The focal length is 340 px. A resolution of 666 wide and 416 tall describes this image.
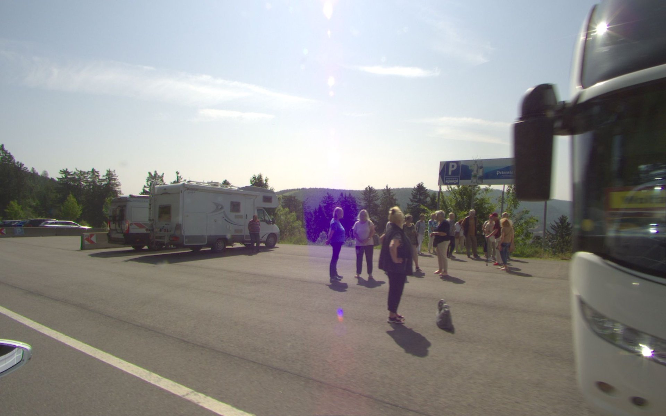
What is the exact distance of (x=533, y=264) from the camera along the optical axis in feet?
37.4

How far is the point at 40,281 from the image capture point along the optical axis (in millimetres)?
8275

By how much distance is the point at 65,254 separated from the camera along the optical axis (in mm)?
14628

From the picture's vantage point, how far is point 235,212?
1570cm

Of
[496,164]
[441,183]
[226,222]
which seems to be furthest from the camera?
[441,183]

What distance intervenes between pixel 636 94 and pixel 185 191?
14.1 metres

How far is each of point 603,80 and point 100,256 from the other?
1622 cm

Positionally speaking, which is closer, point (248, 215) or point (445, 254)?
point (445, 254)

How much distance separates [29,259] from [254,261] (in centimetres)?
837

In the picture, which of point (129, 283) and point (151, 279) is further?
point (151, 279)

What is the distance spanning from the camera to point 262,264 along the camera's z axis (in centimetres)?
1131

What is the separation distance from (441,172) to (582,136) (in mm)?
16348

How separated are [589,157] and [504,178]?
15329 millimetres

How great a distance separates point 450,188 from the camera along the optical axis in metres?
19.3

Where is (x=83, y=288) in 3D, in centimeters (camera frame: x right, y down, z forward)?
(-539, 154, 735)

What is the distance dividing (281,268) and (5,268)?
8.53 metres

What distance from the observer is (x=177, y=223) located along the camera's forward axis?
44.2 ft

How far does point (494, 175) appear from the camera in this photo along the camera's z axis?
16.3m

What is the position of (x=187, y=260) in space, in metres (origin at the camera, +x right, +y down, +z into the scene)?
(-5.34, 1.64, 12.47)

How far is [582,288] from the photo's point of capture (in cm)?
734

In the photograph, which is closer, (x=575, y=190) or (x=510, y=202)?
(x=575, y=190)

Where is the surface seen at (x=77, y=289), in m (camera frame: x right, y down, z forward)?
(-5.47, 1.54, 7.27)

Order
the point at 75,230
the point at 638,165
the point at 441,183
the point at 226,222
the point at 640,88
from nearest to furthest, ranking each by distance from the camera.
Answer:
the point at 640,88, the point at 638,165, the point at 226,222, the point at 441,183, the point at 75,230
